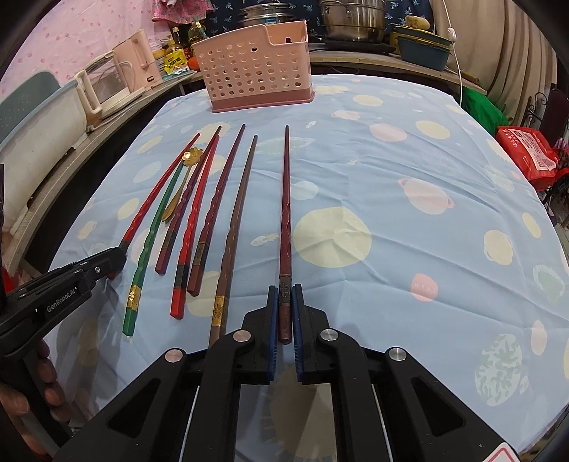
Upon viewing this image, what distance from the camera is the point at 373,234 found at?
145mm

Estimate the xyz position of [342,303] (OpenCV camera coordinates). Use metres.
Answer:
(0.033, 0.037, 0.121)

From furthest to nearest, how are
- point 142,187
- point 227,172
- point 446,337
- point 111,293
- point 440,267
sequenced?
point 142,187 > point 227,172 > point 111,293 > point 440,267 > point 446,337

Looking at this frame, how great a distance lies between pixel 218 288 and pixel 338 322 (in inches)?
3.02

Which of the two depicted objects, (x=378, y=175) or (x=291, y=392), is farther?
(x=378, y=175)

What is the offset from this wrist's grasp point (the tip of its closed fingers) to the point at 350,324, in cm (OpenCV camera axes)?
(3.5, 1.1, -1.6)

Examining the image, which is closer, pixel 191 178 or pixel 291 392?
pixel 291 392

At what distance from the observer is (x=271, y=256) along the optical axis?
147mm

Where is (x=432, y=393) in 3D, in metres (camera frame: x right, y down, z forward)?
(0.042, 0.044, 0.040)

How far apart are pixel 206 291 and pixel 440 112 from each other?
42.5cm

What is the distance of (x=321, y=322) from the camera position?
82mm

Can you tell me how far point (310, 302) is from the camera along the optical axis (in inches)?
4.90

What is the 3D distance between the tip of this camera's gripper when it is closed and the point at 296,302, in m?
0.03

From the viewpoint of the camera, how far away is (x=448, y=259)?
12.3cm

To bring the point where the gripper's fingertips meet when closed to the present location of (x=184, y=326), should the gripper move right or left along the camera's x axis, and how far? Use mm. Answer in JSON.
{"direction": "left", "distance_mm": 67}

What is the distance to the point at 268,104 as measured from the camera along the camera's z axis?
1.034ft

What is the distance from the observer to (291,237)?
0.15 m

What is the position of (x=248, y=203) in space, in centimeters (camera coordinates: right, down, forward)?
(-3.2, -3.0, 18.1)

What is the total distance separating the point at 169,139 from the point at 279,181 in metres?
0.25

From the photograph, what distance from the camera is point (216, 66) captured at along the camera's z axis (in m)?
0.27

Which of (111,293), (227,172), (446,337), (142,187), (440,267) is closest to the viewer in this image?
(446,337)

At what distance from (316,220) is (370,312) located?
75 millimetres

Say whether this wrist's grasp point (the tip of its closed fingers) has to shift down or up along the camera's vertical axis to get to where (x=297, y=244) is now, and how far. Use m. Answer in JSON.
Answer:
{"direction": "up", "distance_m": 0.033}

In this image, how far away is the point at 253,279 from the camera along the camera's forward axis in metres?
0.14

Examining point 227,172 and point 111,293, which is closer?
point 111,293

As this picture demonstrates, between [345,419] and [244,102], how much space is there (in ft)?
1.33

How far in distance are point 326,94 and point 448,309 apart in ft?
1.22
